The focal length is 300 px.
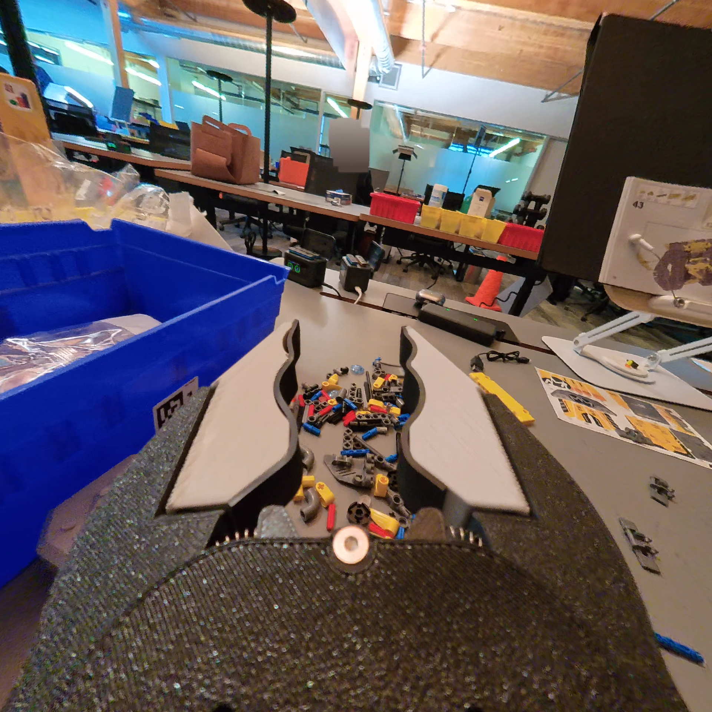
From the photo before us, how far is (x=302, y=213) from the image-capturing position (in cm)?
174.0

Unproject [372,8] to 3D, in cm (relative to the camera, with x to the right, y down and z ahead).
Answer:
(19.7, -405.3, 348.6)

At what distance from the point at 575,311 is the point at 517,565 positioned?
4774 millimetres

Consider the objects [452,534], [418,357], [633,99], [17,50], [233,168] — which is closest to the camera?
[452,534]

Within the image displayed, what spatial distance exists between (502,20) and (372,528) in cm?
668.3

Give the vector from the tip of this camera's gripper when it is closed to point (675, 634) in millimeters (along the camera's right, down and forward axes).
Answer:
(189, 179, 24)

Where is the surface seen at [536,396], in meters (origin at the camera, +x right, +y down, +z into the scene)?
(0.232, 0.052, 0.384)

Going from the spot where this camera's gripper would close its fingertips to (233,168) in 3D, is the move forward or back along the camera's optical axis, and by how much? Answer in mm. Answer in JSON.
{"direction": "forward", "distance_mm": 1616}

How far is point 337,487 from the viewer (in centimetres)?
21.6

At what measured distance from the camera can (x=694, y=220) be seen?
0.35 m

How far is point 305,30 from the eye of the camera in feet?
16.26

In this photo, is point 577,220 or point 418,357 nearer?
point 418,357

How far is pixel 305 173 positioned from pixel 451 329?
13.730ft

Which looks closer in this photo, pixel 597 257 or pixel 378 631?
pixel 378 631

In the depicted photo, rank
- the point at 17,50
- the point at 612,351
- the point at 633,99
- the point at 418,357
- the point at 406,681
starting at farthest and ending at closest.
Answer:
1. the point at 17,50
2. the point at 612,351
3. the point at 633,99
4. the point at 418,357
5. the point at 406,681

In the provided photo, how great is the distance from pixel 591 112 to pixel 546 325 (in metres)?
0.40

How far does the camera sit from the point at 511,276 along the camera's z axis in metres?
4.93

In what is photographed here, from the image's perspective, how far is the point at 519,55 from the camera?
4725 mm

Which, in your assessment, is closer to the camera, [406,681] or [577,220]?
[406,681]

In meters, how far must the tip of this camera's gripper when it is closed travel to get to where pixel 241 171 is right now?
2.06

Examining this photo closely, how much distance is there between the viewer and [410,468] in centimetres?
7.1

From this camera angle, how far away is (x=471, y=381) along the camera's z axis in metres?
0.10

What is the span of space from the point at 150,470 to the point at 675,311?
0.54 m

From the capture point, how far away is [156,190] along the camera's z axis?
1.432ft

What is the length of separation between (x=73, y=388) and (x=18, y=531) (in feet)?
0.23

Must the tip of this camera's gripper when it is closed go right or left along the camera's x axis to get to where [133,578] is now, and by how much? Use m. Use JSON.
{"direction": "left", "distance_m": 0.038}

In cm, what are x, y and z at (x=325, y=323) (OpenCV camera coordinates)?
(-4.6, -4.8, 44.6)
